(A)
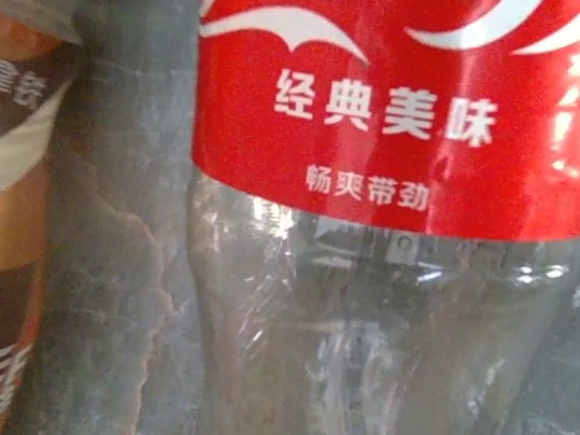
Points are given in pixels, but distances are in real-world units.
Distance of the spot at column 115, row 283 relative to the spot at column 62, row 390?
1.5 inches.
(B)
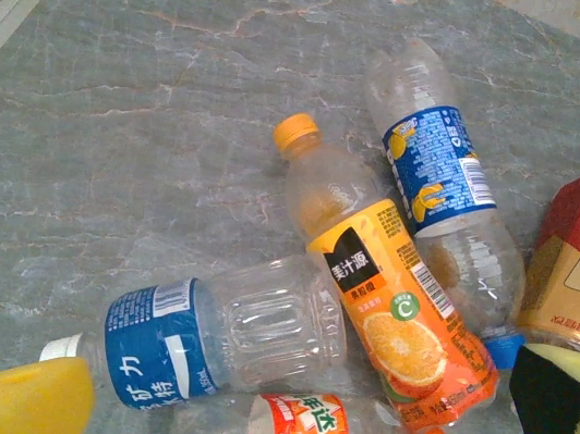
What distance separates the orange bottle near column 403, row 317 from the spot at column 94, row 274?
7.6 inches.
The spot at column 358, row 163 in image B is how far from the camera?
10.6 inches.
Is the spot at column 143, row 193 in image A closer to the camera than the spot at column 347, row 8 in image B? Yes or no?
Yes.
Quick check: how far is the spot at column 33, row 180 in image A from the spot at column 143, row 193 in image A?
1.0 inches.
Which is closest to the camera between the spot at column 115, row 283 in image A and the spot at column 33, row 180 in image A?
The spot at column 33, row 180 in image A.
